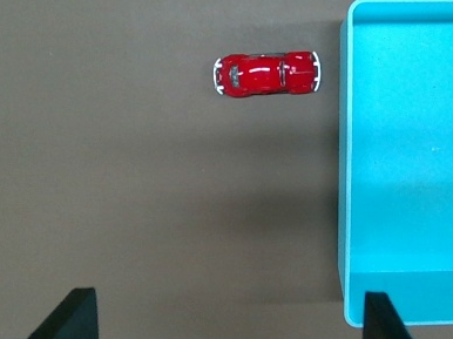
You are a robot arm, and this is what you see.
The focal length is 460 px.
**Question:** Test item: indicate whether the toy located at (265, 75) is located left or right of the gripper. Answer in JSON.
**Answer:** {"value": "right"}

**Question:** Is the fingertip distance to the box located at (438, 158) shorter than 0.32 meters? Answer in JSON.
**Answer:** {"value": false}

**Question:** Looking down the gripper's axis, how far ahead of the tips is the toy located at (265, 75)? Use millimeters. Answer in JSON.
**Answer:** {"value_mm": 325}

